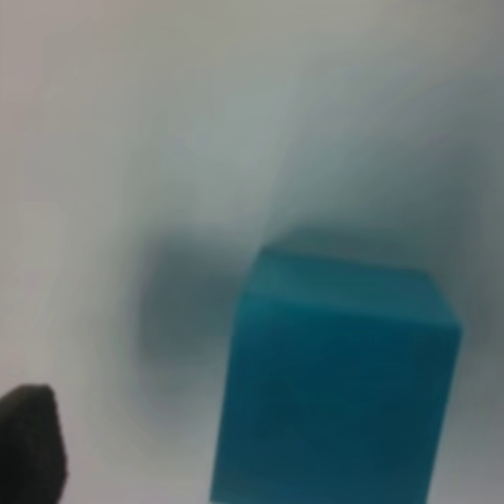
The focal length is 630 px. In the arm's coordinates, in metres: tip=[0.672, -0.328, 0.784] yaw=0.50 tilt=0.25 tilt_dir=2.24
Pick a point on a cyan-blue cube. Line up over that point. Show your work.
Cyan-blue cube: at (335, 379)
Going straight down, the gripper lands at: (315, 418)
Error right in the picture ≈ 0.003 m
Error up in the picture ≈ 0.010 m
Picture right, in the arm's axes = (cos(yaw), sin(yaw)) = (cos(0.50), sin(0.50)) = (0.878, 0.479)
Picture up, in the arm's axes = (-sin(yaw), cos(yaw)) = (-0.479, 0.878)
Move = error right × picture right + error up × picture up = 0.003 × (0.878, 0.479) + 0.010 × (-0.479, 0.878) = (-0.002, 0.010) m
Goal = tip + move = (0.672, -0.328) + (-0.002, 0.010) = (0.670, -0.318) m
Distance to move = √((-0.002)² + 0.010²) = 0.010 m
Lined up before moving (within 0.02 m)? 0.010 < 0.02, so yes
